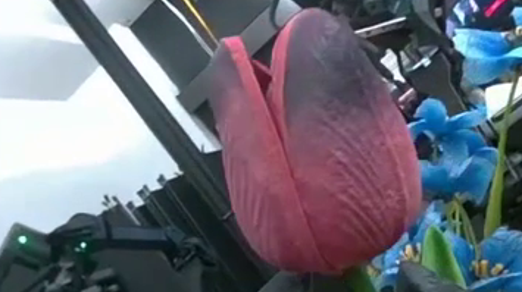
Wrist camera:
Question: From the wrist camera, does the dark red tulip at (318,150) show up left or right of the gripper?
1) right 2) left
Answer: 2

